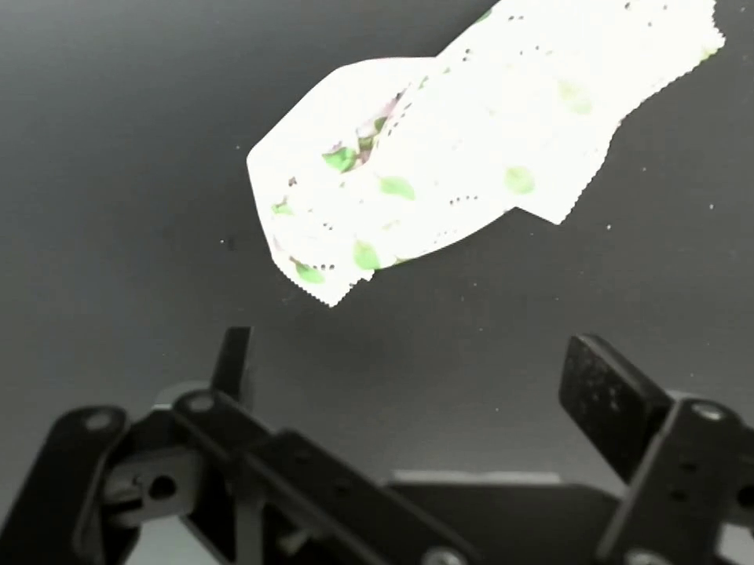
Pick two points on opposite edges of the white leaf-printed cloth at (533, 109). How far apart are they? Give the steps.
True size ~ 21.6 cm
Endpoints: (258, 210), (723, 41)
Apparent size = sqrt((723 - 258)**2 + (210 - 41)**2) = 495 px
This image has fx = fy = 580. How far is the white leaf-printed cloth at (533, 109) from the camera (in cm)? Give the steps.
Distance from the camera = focal length * true size / apparent size = 580 * 21.6 / 495 = 25.3 cm
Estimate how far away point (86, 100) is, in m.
0.292
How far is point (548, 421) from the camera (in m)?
0.346
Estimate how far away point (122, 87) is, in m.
0.287
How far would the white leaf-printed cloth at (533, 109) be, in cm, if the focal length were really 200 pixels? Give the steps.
Distance from the camera = focal length * true size / apparent size = 200 * 21.6 / 495 = 8.7 cm
